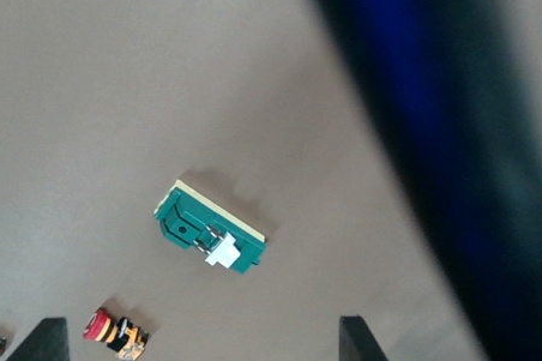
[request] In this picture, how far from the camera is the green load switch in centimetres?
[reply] The distance from the camera to the green load switch comes out to 46.8 cm.
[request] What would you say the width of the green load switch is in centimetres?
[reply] The green load switch has a width of 4.8 cm.
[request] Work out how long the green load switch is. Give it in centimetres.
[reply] From one end to the other, the green load switch is roughly 12.3 cm.
